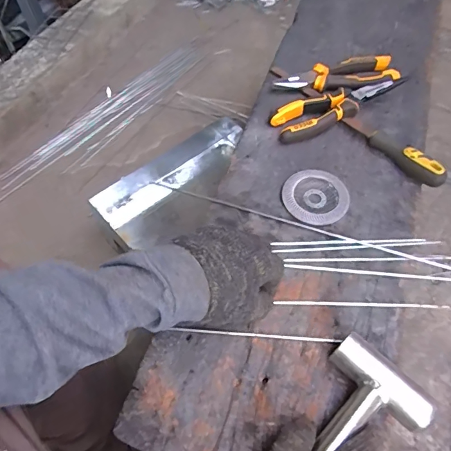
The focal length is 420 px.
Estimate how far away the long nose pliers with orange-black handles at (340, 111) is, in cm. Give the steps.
Edges: (268, 122), (396, 85)
Actual span ≈ 18.8 cm
Span in pixels = sqrt((396 - 268)^2 + (122 - 85)^2) = 133 px
Depth = focal length * actual span / span in pixels = 420 * 18.8 / 133 = 59.4 cm
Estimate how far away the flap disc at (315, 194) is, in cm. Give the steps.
Edges: (280, 197), (350, 197)
Actual span ≈ 8.7 cm
Span in pixels = 350 - 280 = 70 px
Depth = focal length * actual span / span in pixels = 420 * 8.7 / 70 = 52.2 cm
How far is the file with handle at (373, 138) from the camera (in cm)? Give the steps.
Edges: (269, 72), (446, 177)
Actual span ≈ 28.9 cm
Span in pixels = sqrt((446 - 269)^2 + (177 - 72)^2) = 206 px
Depth = focal length * actual span / span in pixels = 420 * 28.9 / 206 = 58.9 cm
